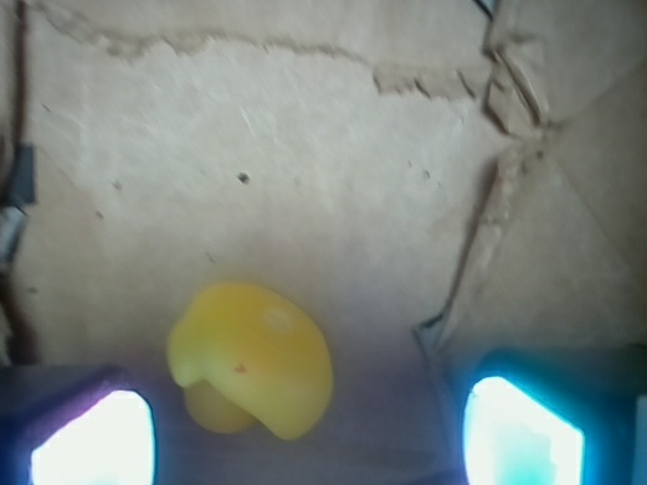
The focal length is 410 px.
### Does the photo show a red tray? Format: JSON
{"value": false}

### In this picture, how far from the camera is pixel (188, 272)? In centimeters, please. Format: JSON
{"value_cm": 9.0}

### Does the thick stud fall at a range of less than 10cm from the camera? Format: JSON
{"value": null}

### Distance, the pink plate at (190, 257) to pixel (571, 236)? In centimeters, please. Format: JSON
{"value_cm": null}

### How long would a straight line from pixel (61, 259) to pixel (380, 421) be? In centimeters, please. Format: JSON
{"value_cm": 8.3}

### Tell me the distance from the viewpoint to the duck. In centimeters, please. Format: JSON
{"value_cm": 7.8}

